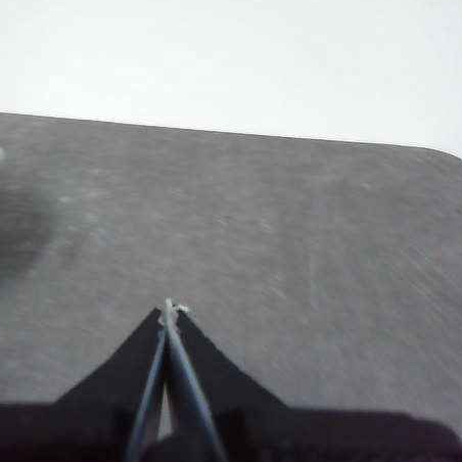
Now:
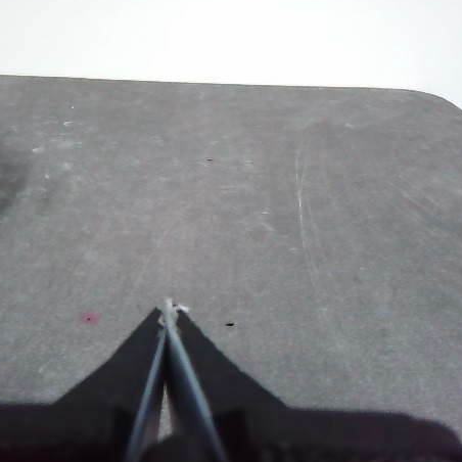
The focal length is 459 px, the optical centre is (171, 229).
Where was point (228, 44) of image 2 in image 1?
[252, 98]
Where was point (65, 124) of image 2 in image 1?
[93, 172]
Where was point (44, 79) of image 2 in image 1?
[75, 122]
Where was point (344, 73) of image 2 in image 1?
[364, 129]
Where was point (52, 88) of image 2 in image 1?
[82, 132]
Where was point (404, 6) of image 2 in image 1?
[425, 70]
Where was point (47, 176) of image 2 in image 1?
[73, 228]
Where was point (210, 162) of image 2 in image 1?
[228, 219]
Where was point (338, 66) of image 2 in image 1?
[358, 123]
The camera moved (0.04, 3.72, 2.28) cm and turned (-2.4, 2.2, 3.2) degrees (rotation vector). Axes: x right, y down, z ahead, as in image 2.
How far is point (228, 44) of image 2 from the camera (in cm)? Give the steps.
Same point in image 1: (252, 98)
Lens distortion: small
Without the rotation = (252, 98) rotated by (2.4, -2.2, -3.2) degrees = (227, 74)
Parallax in y = 74 - 44 = 30 px
Pixels from centre = 74 - 229 = -155 px
Depth = (focal length * move down - pixels from centre * move ahead) / parallax = (459 * 3.72 - (-155) * 2.28) / 30 = (1707.48 - (-353.4)) / 30 = 2060.88 / 30 = 68.7 cm
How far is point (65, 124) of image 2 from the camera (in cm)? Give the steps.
Same point in image 1: (93, 172)
Lens distortion: small
Without the rotation = (93, 172) rotated by (2.4, -2.2, -3.2) degrees = (71, 157)
Parallax in y = 157 - 124 = 33 px
Pixels from centre = 157 - 229 = -72 px
Depth = (focal length * move down - pixels from centre * move ahead) / parallax = (459 * 3.72 - (-72) * 2.28) / 33 = (1707.48 - (-164.16)) / 33 = 1871.64 / 33 = 56.7 cm
